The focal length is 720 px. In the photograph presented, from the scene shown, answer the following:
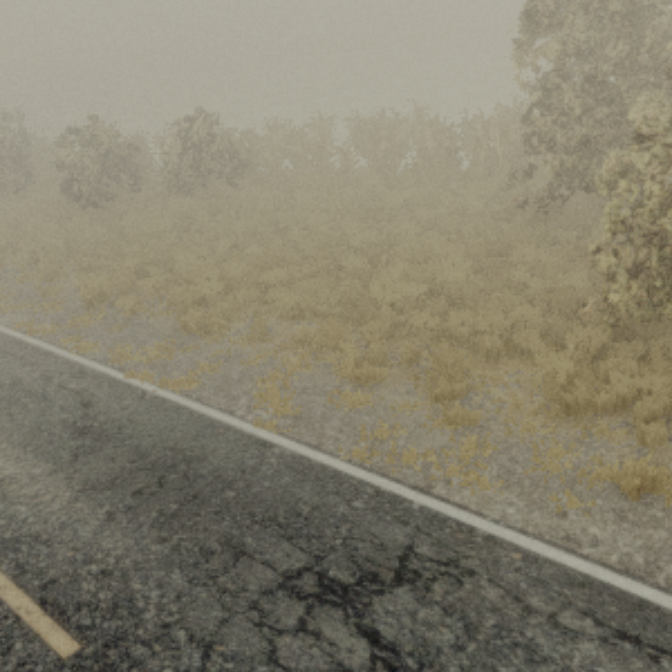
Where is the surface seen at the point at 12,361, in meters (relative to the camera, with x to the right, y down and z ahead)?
(-5.95, 0.48, 13.06)

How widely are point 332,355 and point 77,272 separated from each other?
33.4 ft

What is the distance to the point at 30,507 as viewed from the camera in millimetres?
8701

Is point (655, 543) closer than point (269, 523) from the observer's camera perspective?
Yes

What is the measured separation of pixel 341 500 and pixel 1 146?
2586 centimetres

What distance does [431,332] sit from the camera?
1204 centimetres

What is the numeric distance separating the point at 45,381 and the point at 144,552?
17.9ft

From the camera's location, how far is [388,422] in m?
9.88

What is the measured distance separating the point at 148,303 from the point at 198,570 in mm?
9138

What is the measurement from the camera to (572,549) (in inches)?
283

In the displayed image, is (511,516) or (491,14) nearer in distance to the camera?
(511,516)

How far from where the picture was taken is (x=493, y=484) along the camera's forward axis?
8.30 meters

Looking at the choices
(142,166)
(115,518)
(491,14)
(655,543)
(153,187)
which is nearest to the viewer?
(655,543)

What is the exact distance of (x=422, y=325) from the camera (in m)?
11.9

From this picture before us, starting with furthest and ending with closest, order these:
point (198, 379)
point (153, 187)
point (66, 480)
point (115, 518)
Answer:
1. point (153, 187)
2. point (198, 379)
3. point (66, 480)
4. point (115, 518)

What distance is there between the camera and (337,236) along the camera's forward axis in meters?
17.2

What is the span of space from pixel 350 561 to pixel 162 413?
177 inches

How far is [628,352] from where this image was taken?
10380 millimetres

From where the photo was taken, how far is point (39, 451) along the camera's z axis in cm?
991

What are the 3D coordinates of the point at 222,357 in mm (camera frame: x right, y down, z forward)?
(-1987, 380, 12505)

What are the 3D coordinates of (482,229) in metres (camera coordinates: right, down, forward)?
(3.34, -2.42, 16.44)

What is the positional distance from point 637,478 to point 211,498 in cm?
481
